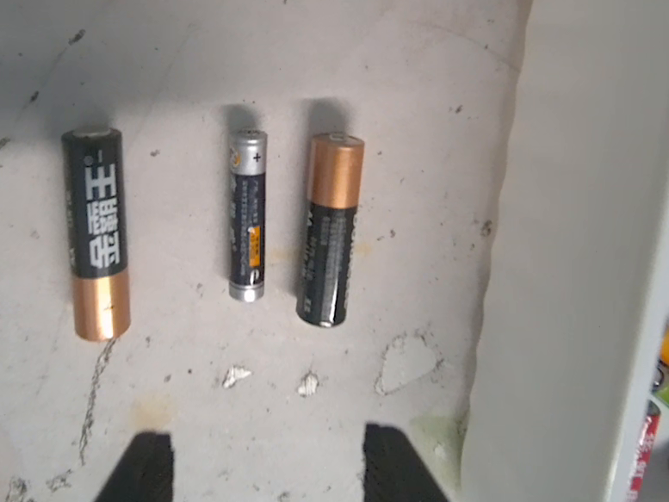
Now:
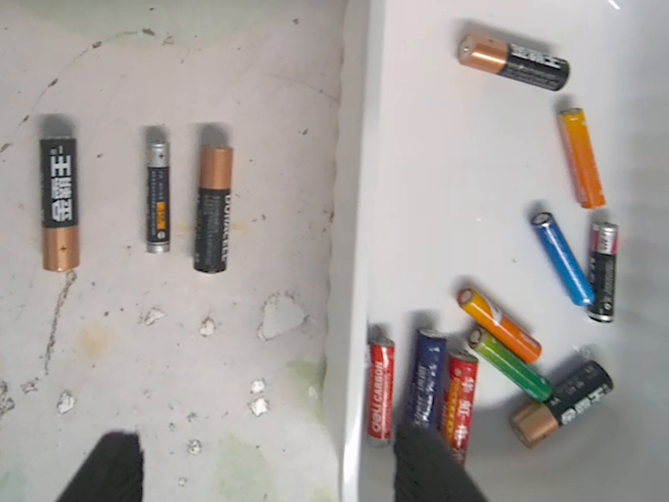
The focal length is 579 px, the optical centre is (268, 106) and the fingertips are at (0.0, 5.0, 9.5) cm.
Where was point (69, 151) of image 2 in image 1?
[112, 157]
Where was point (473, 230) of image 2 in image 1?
out of view
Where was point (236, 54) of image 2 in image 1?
out of view
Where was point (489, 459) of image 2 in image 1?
out of view
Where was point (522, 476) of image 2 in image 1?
out of view
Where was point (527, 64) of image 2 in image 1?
out of view
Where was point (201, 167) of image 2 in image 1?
[313, 171]
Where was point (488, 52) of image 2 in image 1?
out of view
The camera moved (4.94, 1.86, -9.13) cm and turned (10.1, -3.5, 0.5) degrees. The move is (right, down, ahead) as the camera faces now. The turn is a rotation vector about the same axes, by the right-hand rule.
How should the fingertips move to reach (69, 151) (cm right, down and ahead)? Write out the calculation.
Same point in image 1: (112, 157)
Lens distortion: small
Corrected for the turn = (112, 157) rotated by (-10.1, 3.5, -0.5) degrees = (146, 262)
Shift in y = 262 - 151 = 111 px
Pixels from centre = 262 - 106 = 156 px
Depth = (focal length × move down - pixels from centre × move ahead) / shift = (579 × 1.86 - 156 × (-9.13)) / 111 = (1076.94 - (-1424.28)) / 111 = 2501.22 / 111 = 22.5 cm
Right of the camera ≈ -7.7 cm
Down from the camera ≈ 1.6 cm
From the fingertips = (right, down, depth) - fingertips = (-7.7, 1.6, 22.5) - (0.0, 5.0, 9.5) = (-7.7, -3.4, 13.0) cm
Is that point where the fingertips would close? no
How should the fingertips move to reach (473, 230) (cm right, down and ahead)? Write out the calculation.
Same point in image 1: out of view, so can't triangulate
Depth ≈ 26.3 cm
Right of the camera ≈ 9.3 cm
Down from the camera ≈ 5.2 cm
From the fingertips = (right, down, depth) - fingertips = (9.3, 5.2, 26.3) - (0.0, 5.0, 9.5) = (9.3, 0.2, 16.8) cm
Is that point where the fingertips would close? no
